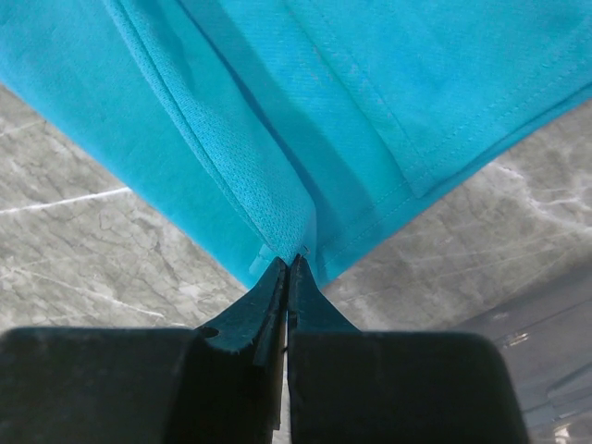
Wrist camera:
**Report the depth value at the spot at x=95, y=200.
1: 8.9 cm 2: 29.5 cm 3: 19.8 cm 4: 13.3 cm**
3

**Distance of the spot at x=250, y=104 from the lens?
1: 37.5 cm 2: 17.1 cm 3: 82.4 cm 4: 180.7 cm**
2

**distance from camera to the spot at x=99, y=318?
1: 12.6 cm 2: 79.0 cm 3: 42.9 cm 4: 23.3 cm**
4

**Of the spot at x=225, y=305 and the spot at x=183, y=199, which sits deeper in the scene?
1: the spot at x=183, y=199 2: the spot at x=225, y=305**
2

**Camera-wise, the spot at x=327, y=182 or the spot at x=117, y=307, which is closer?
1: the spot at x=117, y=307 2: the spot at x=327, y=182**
2

